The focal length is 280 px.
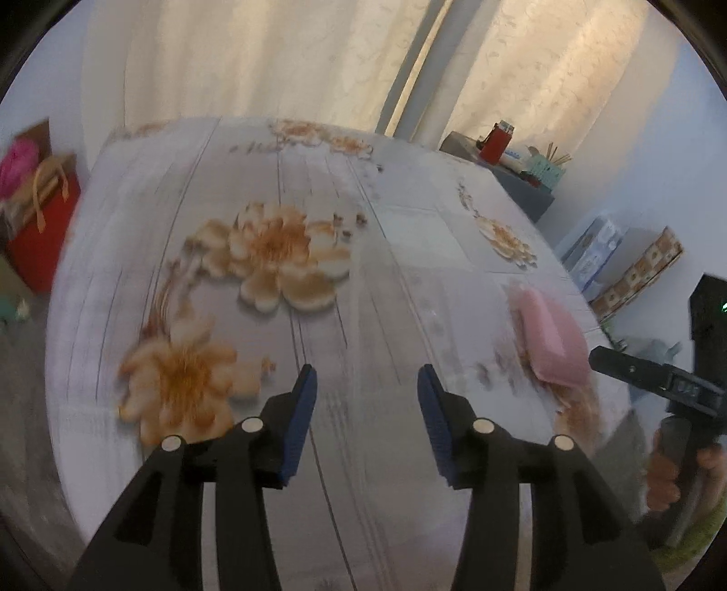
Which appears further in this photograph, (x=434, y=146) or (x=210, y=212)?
(x=434, y=146)

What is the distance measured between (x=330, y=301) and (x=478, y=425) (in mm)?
144

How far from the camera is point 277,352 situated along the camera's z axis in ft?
0.543

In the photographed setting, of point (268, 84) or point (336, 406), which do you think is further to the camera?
point (268, 84)

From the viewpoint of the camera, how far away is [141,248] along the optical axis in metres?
0.171

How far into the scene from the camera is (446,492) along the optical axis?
0.139 metres

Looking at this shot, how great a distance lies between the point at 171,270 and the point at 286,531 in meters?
0.187

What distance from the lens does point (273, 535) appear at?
10.1cm

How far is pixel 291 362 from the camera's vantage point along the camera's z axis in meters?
0.165

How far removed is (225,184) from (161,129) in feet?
0.803

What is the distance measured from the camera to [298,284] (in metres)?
0.200

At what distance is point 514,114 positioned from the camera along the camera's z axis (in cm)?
95.1

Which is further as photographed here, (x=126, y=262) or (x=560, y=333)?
(x=560, y=333)

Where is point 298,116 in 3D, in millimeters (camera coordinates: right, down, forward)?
(-235, -689, 824)

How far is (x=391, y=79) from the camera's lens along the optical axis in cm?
78.4

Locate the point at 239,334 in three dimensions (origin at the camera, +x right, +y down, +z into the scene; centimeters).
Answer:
(-7.8, 1.7, 16.3)

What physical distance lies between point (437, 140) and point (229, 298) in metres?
1.086

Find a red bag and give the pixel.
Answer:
(41,223)
